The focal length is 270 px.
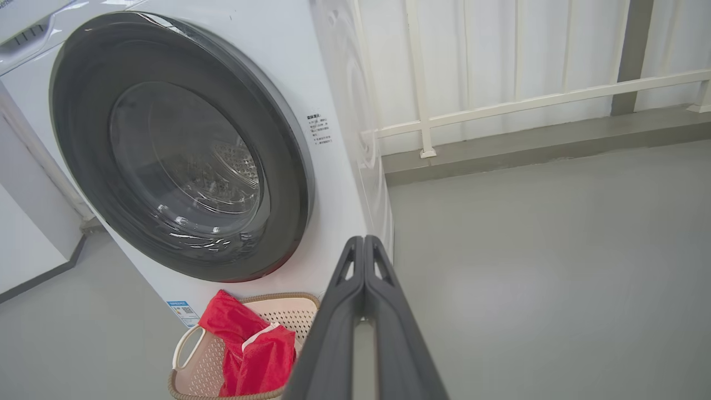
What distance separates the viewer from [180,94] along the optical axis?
441mm

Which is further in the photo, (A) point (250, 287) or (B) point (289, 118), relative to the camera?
(A) point (250, 287)

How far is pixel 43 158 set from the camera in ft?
4.05

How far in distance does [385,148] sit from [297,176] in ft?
3.13

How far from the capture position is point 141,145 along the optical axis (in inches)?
20.60

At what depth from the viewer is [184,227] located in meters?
0.57

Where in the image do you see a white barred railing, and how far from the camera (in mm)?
[527, 103], 1095 mm

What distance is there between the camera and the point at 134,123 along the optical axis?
48.7cm

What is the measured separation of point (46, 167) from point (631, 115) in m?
2.73

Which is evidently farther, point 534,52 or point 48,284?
point 48,284

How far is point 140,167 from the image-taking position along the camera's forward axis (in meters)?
0.54

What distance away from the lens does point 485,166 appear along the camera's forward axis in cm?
114.3

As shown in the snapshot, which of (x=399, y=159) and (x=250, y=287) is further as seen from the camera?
(x=399, y=159)

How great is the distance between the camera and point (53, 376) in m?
0.74

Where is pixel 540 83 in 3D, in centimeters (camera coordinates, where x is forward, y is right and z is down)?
(111.0, 77.8, -46.9)

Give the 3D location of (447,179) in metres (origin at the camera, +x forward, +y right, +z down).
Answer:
(1.143, 0.397, -0.073)

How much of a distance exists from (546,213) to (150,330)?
4.091ft

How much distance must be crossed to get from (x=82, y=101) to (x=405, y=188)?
1012mm
